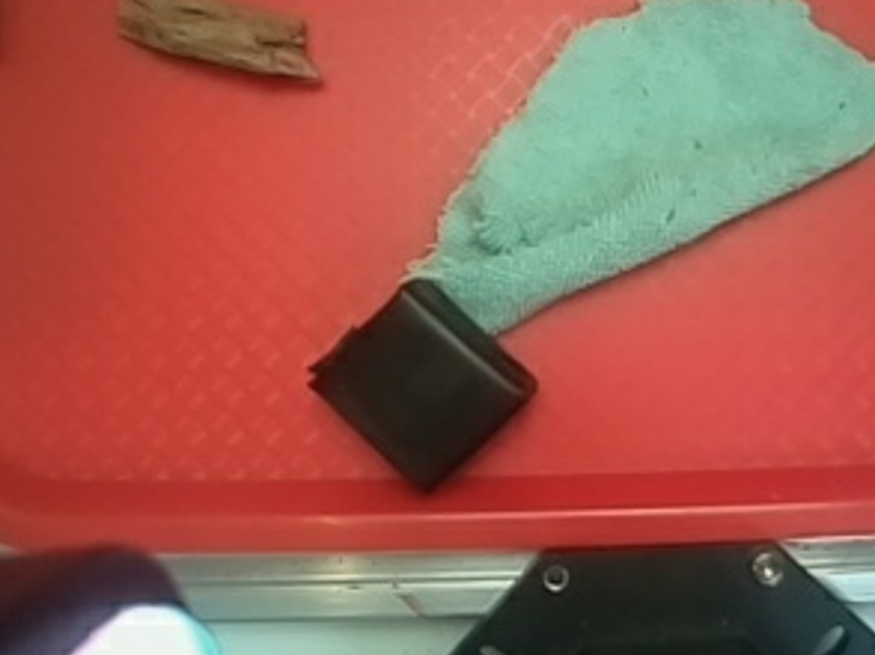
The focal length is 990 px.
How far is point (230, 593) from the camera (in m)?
0.28
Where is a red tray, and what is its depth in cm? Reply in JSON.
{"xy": [575, 495], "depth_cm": 28.2}
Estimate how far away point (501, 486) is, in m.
0.28
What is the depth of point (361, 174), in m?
0.29
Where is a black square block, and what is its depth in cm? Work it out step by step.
Position in the image: (421, 382)
Opposite edges: (363, 323), (485, 445)
Span in pixels = √((485 − 363)² + (445 − 323)²) = 173 px
Physical span ≈ 4.7 cm
Depth = focal length × physical span ÷ span in pixels = 990 × 4.7 ÷ 173 = 26.9 cm
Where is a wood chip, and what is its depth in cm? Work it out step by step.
Position in the image: (221, 31)
Opposite edges: (120, 1), (313, 62)
Span in pixels = √((313 − 120)² + (62 − 1)²) = 202 px
Physical span ≈ 6.2 cm
Depth = focal length × physical span ÷ span in pixels = 990 × 6.2 ÷ 202 = 30.4 cm
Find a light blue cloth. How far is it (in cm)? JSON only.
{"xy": [683, 144], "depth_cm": 29.1}
